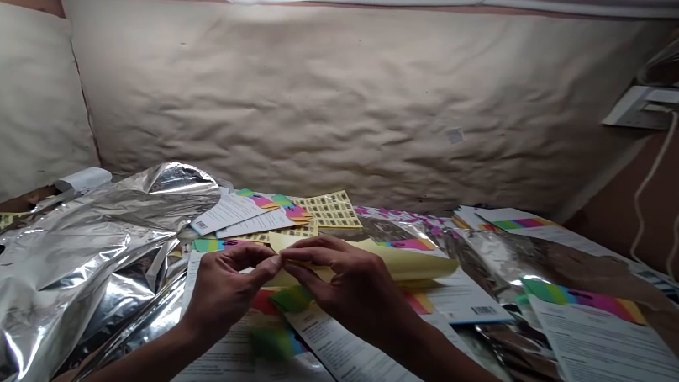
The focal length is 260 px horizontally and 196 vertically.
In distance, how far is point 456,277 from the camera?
0.542 m

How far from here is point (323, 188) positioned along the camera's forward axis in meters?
0.712

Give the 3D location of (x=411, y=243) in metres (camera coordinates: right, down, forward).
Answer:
(0.132, 0.138, 0.620)

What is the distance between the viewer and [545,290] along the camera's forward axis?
536 mm

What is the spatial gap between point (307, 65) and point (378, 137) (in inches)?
9.87

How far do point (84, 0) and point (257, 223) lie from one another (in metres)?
0.680

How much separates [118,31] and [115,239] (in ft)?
1.808

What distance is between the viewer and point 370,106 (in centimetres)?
57.3

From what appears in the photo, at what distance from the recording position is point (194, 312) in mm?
233

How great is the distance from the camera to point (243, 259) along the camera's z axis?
0.961ft

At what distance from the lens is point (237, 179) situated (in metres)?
0.658

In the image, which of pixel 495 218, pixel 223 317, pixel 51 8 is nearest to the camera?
pixel 223 317

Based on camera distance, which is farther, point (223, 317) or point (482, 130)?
point (482, 130)

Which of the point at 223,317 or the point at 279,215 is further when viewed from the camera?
the point at 279,215

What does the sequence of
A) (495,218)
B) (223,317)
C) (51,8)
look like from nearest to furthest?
(223,317), (51,8), (495,218)

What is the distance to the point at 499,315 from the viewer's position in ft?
1.597

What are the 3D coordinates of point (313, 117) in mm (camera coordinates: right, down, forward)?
(-57, -214, 578)

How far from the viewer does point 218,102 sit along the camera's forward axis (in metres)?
0.523

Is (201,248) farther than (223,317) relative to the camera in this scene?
Yes

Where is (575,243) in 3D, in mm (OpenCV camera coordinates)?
(426, 125, 683)

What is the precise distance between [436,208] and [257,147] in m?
0.504

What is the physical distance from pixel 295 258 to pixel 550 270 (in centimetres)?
50.2

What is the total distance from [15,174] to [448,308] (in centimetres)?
82.4
